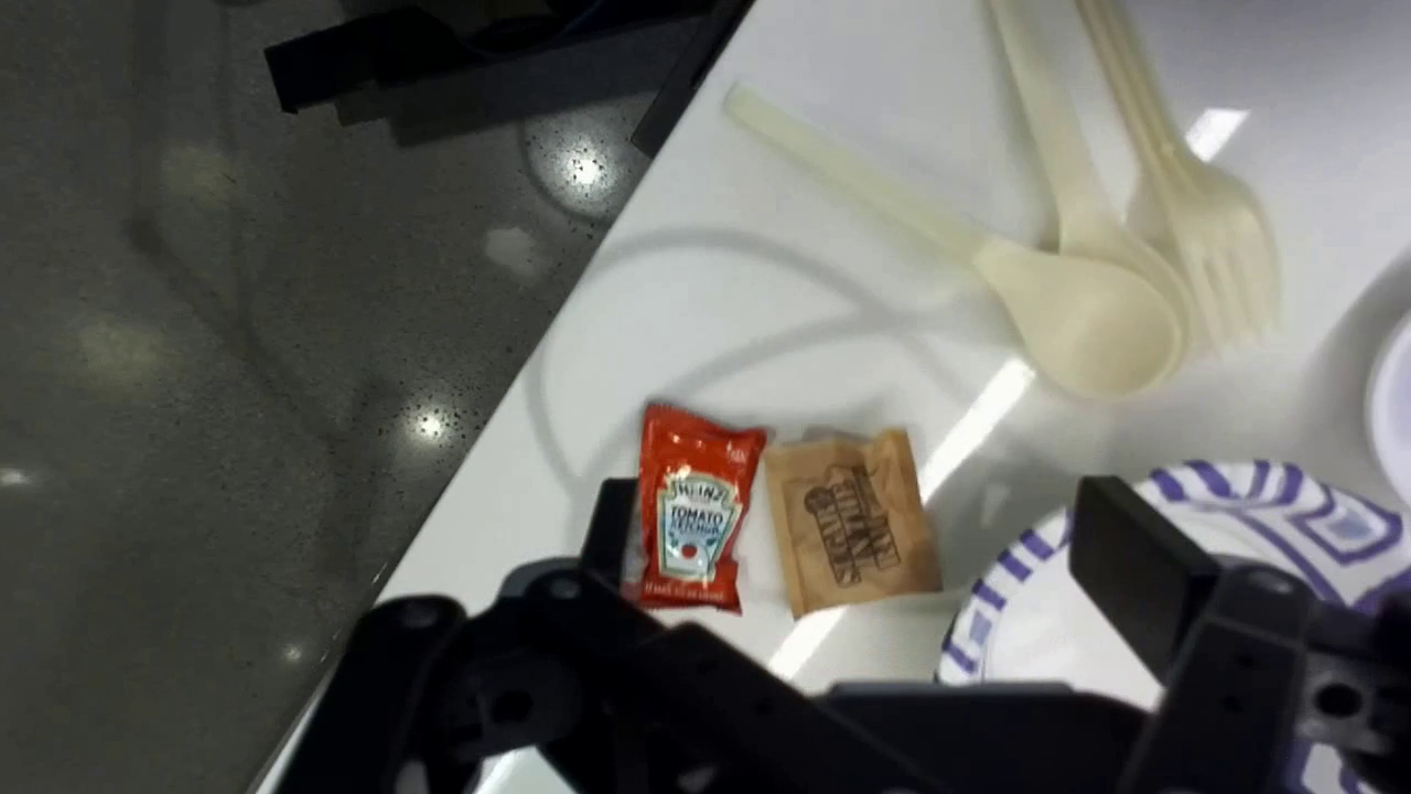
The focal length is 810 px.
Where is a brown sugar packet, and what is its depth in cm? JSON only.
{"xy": [844, 497], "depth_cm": 25.1}
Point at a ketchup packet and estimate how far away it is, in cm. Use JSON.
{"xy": [698, 455], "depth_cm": 25.7}
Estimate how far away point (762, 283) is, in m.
0.247
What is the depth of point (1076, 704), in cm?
9.4
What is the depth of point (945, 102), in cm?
23.2
